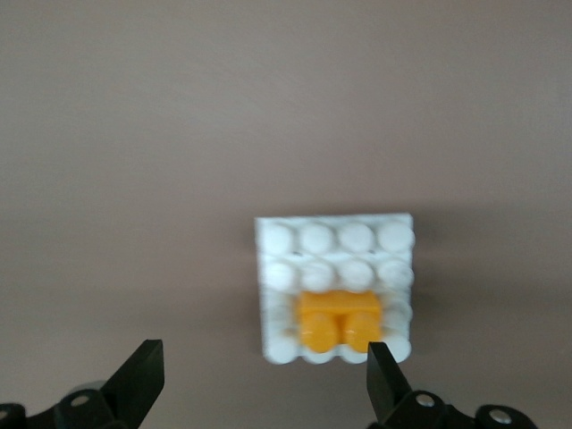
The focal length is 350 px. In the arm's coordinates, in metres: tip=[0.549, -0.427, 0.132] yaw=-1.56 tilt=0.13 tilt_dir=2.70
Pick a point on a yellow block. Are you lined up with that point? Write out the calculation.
Yellow block: pixel (339, 319)
Spot straight below the gripper: (284, 263)
Error right in the image ≈ 0.043 m
Error up in the image ≈ -0.034 m
Image right, in the arm's axes = (cos(yaw), sin(yaw)) = (cos(-1.56), sin(-1.56)) = (0.011, -1.000)
Image up, in the arm's axes = (-sin(yaw), cos(yaw)) = (1.000, 0.011)
Move = error right × image right + error up × image up = 0.043 × (0.011, -1.000) + (-0.034) × (1.000, 0.011) = (-0.034, -0.043) m
New position = tip + move = (0.549, -0.427) + (-0.034, -0.043) = (0.515, -0.470) m
Length of the move = √((-0.034)² + (-0.043)²) = 0.055 m
Lined up (within 0.02 m)? 0.055 ≥ 0.02, so no
